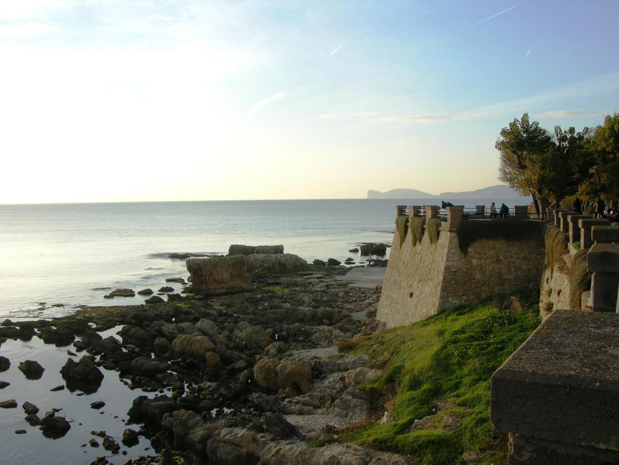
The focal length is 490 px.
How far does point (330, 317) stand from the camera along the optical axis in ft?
99.0

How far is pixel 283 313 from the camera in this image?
1246 inches

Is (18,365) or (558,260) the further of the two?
(18,365)

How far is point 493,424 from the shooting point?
3.06m

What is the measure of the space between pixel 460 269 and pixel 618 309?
1569 cm

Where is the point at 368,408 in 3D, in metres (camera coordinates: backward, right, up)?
(-14.59, 1.74, -5.23)

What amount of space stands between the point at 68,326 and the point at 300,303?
601 inches

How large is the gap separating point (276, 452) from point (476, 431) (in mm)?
5503

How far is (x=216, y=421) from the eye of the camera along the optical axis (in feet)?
54.2

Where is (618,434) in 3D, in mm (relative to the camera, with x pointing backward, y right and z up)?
(-2857, 1798, -1172)

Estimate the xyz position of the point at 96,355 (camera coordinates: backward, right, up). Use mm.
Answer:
(-25953, -11253, -6490)

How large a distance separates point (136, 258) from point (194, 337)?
52293 millimetres

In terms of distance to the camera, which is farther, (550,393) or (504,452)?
(504,452)

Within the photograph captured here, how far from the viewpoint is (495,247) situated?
65.6 ft

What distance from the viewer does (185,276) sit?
54.7 meters

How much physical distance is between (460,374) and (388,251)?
211 feet

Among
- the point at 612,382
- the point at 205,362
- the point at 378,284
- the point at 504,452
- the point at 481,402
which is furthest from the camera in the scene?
the point at 378,284

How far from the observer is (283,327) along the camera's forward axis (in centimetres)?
2842

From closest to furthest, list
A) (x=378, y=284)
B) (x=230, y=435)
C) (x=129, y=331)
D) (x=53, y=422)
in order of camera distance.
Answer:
(x=230, y=435) → (x=53, y=422) → (x=129, y=331) → (x=378, y=284)

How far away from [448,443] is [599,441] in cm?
748

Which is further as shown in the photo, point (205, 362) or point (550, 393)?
point (205, 362)

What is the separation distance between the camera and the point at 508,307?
59.9ft

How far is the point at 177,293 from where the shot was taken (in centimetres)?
4325
